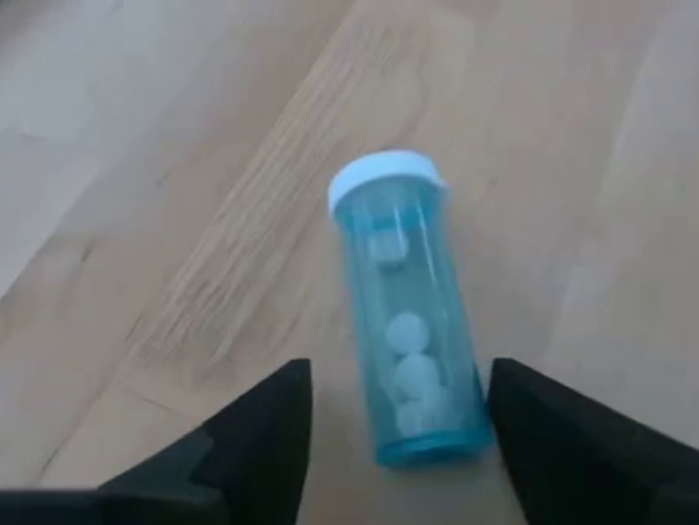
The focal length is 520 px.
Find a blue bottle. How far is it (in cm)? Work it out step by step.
Pixel: (388, 190)
Edges: (379, 152), (436, 460)
Size in the image = sqrt((436 - 379)**2 + (460 - 152)**2) = 313 px
Actual size ~ 6.0 cm
Depth = focal length * actual size / size in the image = 520 * 6.0 / 313 = 10.0 cm
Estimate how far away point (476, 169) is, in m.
0.128
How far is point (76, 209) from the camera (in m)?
0.146
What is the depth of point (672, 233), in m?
0.111
